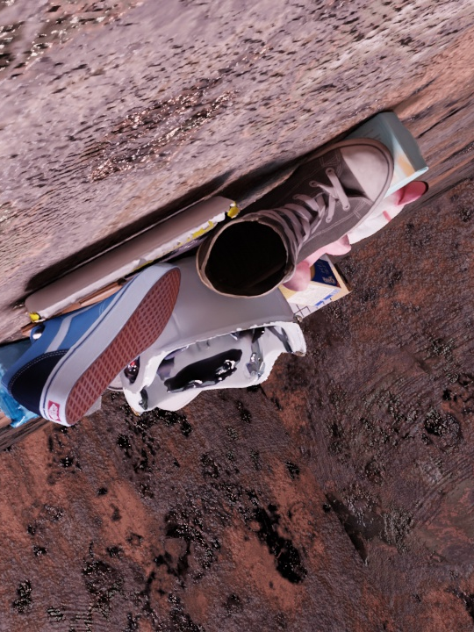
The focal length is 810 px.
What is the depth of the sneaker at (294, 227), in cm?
80.7
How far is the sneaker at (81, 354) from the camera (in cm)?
80.1
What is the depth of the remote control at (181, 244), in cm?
86.3
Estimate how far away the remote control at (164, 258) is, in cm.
90.3
